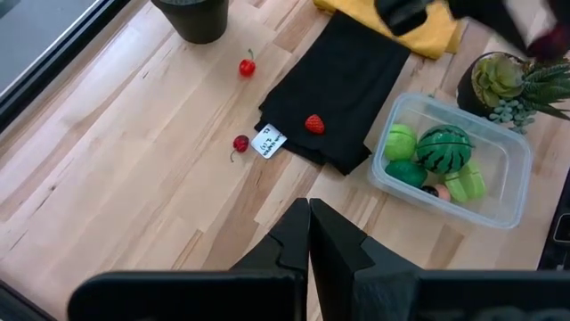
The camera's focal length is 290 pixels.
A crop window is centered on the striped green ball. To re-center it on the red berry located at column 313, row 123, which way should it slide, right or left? Left
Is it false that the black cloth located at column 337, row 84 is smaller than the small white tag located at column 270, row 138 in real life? Yes
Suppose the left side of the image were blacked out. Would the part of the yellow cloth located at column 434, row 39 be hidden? No
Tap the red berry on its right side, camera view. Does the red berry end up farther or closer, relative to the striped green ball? Farther
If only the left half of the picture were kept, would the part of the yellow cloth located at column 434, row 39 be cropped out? Yes
